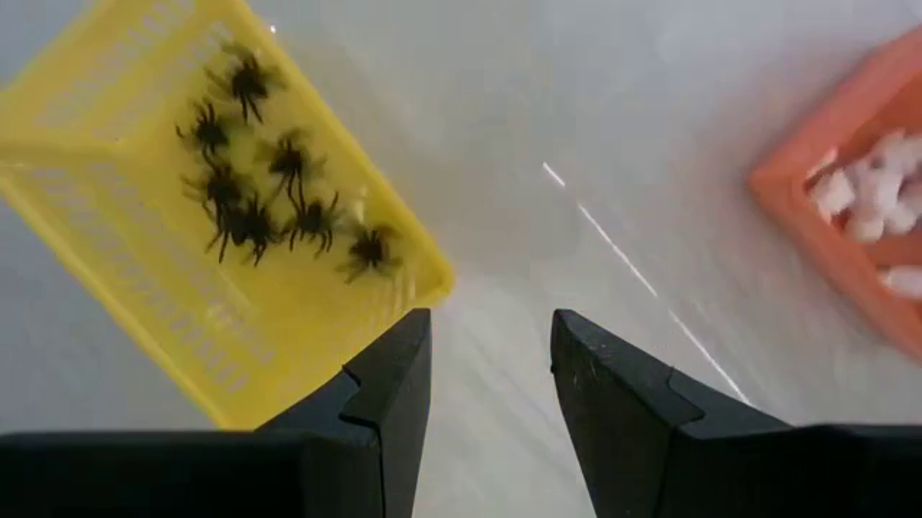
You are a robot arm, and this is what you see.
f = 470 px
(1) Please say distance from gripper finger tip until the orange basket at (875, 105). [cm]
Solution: 16.8 cm
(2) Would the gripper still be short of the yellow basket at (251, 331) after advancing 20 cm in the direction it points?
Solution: no
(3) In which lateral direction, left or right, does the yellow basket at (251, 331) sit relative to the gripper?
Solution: left
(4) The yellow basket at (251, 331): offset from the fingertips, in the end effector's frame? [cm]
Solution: left 10.9 cm, then down 5.6 cm, then forward 9.9 cm
